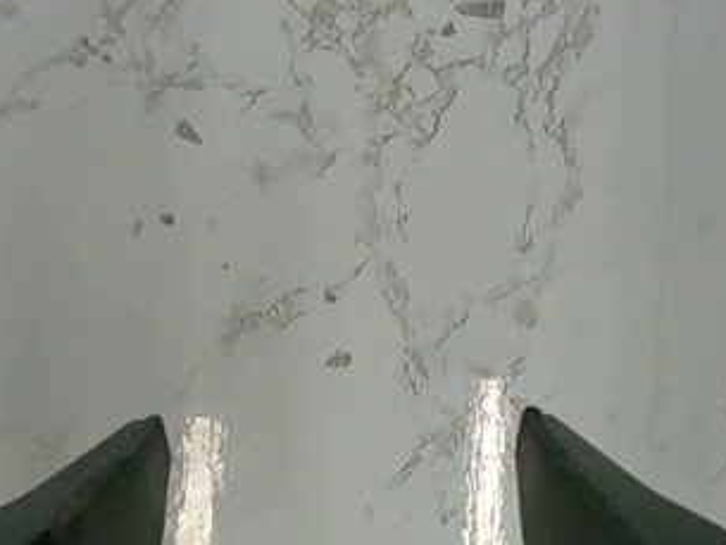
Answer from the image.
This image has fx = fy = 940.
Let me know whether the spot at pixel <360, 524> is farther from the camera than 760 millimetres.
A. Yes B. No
B

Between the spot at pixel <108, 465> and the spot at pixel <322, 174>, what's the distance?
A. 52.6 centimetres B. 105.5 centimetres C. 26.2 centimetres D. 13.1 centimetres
C

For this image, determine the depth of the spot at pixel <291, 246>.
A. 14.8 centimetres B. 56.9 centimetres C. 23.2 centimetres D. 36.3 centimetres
D

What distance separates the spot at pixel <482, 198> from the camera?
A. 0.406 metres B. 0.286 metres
A

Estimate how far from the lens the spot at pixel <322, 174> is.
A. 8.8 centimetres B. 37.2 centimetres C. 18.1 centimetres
B

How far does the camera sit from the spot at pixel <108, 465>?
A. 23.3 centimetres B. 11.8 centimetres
B

